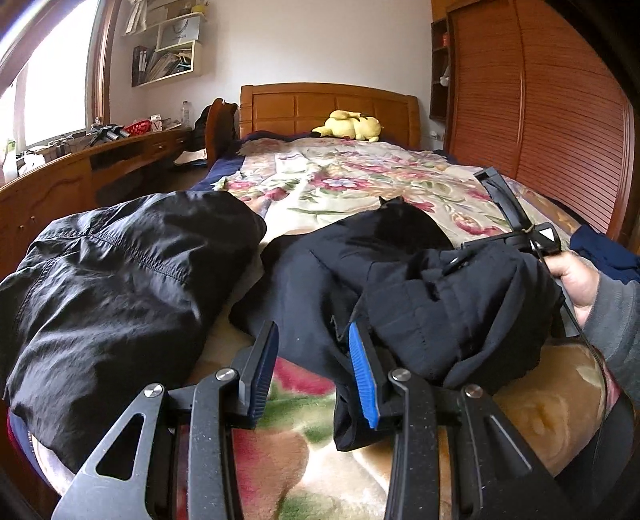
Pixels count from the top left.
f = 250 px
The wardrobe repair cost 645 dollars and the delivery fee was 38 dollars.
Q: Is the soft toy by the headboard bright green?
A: No, it's pale yellow.
Q: I'm trying to tell which is farther from the camera, the jacket at pixel <119, 288> or the headboard at pixel <328, 104>. Reply in plain English.
A: The headboard lies farther out.
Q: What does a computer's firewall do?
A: It monitors network traffic and blocks connections that its rules don't allow.
Q: What's the straight distance from the plush toy at pixel <348, 125> over to the headboard at pixel <328, 104>? Answer in cm. Reply in plain English.
A: They're about 30.6 centimetres apart.
Q: Can you tell if the point at <427, 157> is more than 80 centimetres away from the camera? Write 1 for yes and 0 for no.
A: 1
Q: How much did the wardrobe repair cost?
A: The wardrobe repair cost 645 dollars.
Q: What's the depth to the plush toy at pixel <348, 125>? Answer in cm. Reply in plain English.
A: It's roughly 141.3 centimetres from the lens.
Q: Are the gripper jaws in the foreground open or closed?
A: The jaws in the foreground are open, with a clear gap between them.
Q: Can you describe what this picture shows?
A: A bedroom with dark clothing lying on a flowery bedspread, seen from behind two black grippers, with a wooden desk on the left and a large wooden wardrobe on the right.
